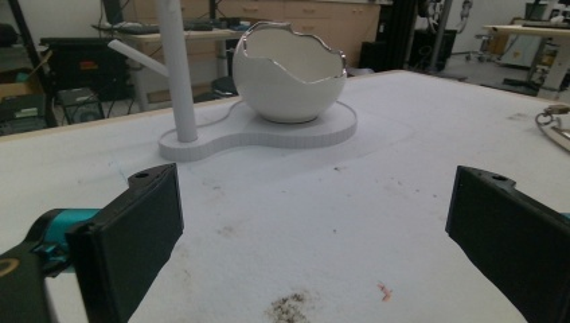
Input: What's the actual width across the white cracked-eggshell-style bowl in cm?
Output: Maybe 12.4 cm.
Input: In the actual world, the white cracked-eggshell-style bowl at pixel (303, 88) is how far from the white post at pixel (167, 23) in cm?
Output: 13.7 cm
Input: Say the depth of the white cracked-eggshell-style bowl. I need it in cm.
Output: About 30.2 cm from the camera.
